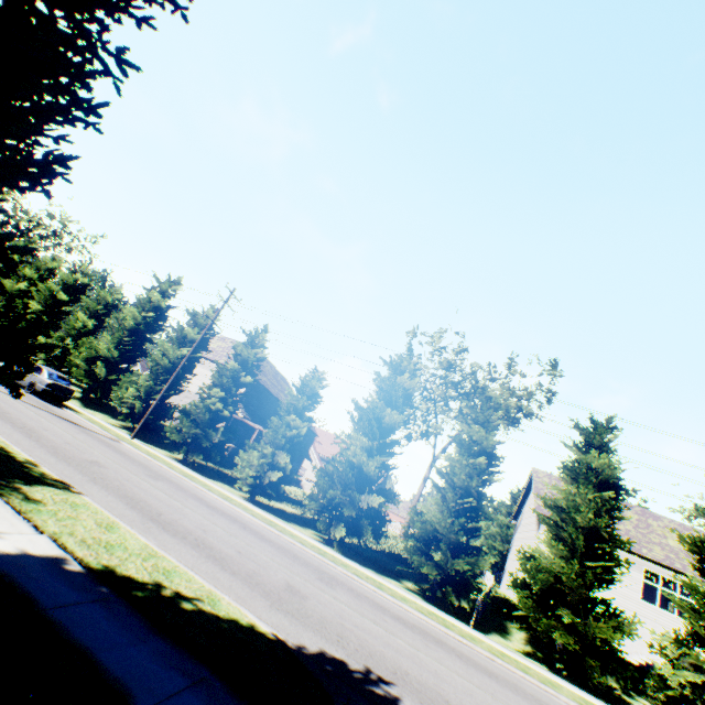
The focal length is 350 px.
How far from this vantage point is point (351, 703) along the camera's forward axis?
5.08 meters

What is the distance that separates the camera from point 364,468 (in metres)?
18.8

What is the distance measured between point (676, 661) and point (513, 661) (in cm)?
708

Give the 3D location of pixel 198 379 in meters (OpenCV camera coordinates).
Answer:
(-14.81, 2.60, 33.97)

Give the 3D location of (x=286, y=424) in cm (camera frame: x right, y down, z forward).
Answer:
(-403, 444, 2169)

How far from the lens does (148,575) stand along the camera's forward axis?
5.67 meters

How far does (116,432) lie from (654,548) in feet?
118

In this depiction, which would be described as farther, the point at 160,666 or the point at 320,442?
the point at 320,442

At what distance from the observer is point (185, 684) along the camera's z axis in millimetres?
3732

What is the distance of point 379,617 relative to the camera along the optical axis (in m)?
10.1

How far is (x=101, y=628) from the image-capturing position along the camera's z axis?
3.96 meters

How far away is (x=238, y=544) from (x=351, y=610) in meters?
3.71

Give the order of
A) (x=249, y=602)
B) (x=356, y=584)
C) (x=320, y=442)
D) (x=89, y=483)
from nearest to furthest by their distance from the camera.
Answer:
(x=249, y=602)
(x=89, y=483)
(x=356, y=584)
(x=320, y=442)

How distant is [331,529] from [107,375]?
2114 cm

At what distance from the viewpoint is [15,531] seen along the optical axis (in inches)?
199

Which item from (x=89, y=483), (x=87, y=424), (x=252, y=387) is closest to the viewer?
(x=89, y=483)

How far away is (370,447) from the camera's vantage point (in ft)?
65.7

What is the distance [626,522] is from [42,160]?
36.0 meters

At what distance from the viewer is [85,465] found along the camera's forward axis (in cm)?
1085

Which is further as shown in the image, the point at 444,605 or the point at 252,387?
the point at 252,387

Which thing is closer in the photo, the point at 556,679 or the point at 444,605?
the point at 556,679

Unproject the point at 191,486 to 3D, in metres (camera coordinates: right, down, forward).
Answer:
(-7.46, 6.19, 16.30)

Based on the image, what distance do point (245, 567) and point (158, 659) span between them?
5.20m
